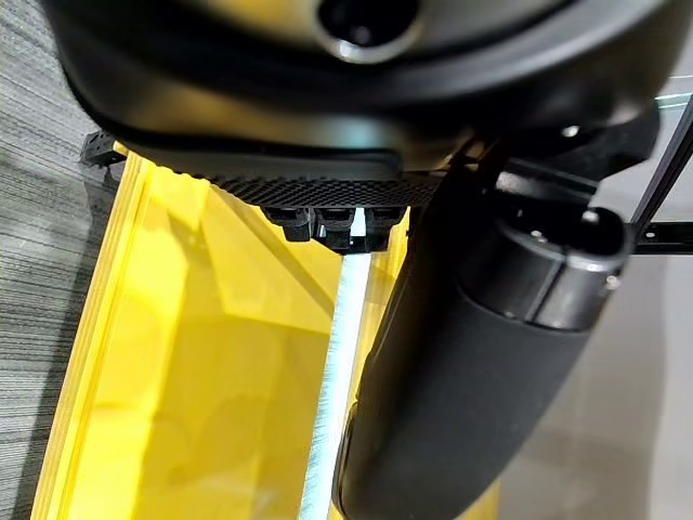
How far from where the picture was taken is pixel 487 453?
3.02 inches

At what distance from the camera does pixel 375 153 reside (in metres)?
0.06

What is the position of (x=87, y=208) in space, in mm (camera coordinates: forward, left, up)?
(513, 431, 99)

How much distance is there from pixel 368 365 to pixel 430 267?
0.139ft

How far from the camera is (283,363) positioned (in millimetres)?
641

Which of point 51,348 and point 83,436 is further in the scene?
point 51,348

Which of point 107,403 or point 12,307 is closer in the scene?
point 107,403

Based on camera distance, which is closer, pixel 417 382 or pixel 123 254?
pixel 417 382

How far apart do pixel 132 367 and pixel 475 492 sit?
0.46m

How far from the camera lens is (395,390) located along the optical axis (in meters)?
0.08

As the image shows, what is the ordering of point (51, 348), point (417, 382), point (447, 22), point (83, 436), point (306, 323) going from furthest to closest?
point (306, 323) > point (51, 348) > point (83, 436) > point (417, 382) > point (447, 22)

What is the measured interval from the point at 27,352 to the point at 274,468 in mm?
441

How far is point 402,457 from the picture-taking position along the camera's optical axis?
85mm

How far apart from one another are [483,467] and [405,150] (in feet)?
0.25

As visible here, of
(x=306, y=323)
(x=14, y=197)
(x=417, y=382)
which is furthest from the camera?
(x=306, y=323)

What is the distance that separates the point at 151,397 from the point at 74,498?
12.5cm

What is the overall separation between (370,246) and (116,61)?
141 mm

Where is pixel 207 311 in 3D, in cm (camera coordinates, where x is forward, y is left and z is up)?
(49.5, 23.4, -6.0)

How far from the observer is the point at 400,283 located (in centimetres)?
8.0

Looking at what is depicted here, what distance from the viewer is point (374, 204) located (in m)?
0.10

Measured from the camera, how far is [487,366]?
0.213 ft

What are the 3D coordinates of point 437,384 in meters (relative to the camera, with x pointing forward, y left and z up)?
(0.071, -0.016, -0.024)

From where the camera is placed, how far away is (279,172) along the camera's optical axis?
6.5cm
